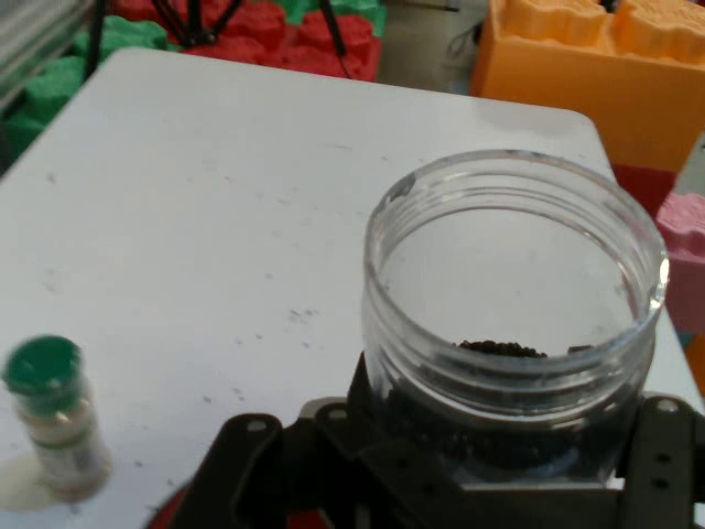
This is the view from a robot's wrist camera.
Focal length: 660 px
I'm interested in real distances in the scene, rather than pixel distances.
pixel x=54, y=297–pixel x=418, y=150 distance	397mm.
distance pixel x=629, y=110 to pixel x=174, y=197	591mm.
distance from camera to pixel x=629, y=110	863mm.
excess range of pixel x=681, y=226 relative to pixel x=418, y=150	276mm.
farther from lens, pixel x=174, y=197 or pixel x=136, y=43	Pixel x=136, y=43.
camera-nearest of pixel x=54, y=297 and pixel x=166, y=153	Pixel x=54, y=297.
